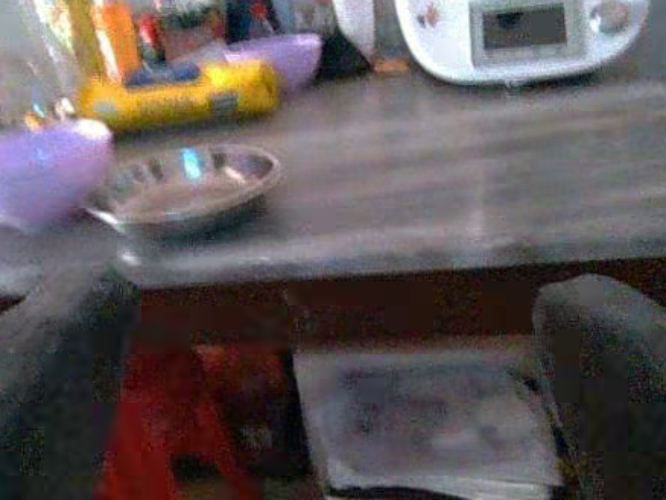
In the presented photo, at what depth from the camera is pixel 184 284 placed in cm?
41.4

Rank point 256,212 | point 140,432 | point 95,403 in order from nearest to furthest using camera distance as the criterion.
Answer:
point 95,403, point 256,212, point 140,432

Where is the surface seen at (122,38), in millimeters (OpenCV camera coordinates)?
(-281, -282, 818)

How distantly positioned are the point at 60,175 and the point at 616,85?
0.566 metres

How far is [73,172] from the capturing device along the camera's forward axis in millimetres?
470

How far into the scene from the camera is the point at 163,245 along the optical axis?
43.7 centimetres

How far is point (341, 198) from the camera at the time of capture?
18.98 inches

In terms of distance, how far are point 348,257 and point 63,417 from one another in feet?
1.093

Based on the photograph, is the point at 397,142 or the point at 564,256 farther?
the point at 397,142

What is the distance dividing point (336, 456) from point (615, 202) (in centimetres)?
55.4

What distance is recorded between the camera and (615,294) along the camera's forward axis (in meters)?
0.095

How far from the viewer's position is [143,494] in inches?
27.85

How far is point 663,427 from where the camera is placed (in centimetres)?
7.2

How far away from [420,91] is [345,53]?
176mm

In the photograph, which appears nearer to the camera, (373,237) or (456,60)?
(373,237)

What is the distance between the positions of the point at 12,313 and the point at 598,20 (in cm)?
74.2

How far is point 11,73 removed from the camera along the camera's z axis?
969 mm

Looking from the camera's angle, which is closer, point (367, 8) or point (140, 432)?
point (140, 432)

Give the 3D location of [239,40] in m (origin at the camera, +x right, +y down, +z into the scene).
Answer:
(-0.139, -0.309, 0.919)

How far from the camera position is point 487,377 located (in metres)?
0.935

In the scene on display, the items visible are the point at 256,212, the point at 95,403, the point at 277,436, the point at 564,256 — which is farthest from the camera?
the point at 277,436

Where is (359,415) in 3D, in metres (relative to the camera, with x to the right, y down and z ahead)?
(0.038, 0.242, 0.900)

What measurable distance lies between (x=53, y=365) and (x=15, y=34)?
1.071 meters
